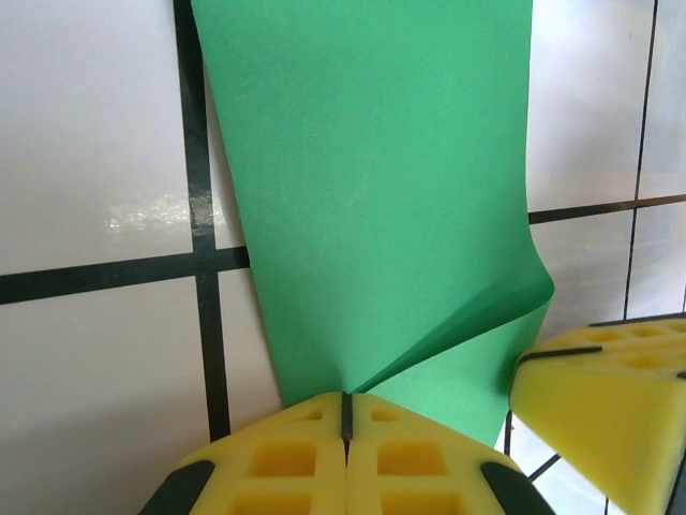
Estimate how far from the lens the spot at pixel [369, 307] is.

about 97 millimeters

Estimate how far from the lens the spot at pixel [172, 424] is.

about 73 millimeters

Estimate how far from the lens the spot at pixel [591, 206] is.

about 163 millimeters

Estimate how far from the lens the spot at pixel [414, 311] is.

about 107 millimeters

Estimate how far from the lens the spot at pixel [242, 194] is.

about 75 millimeters

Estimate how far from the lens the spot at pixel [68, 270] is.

about 61 millimeters

